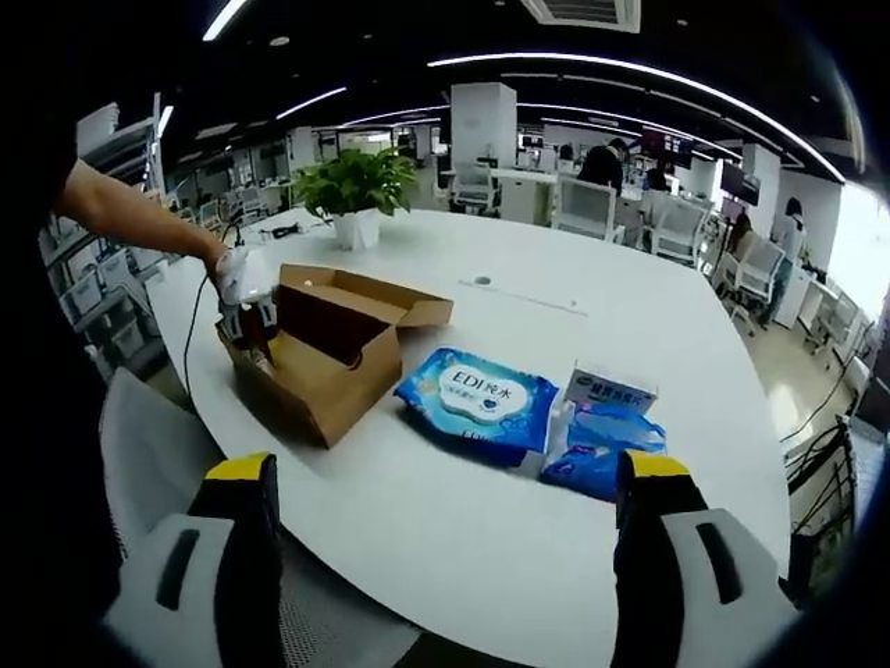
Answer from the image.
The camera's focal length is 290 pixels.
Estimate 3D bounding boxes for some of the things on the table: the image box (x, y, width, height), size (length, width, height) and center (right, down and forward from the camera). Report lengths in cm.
1. blue plastic package: [395, 348, 163, 120]; [18.1, 11.3, 4.3]; [4.2, 8.9, 34.5] cm

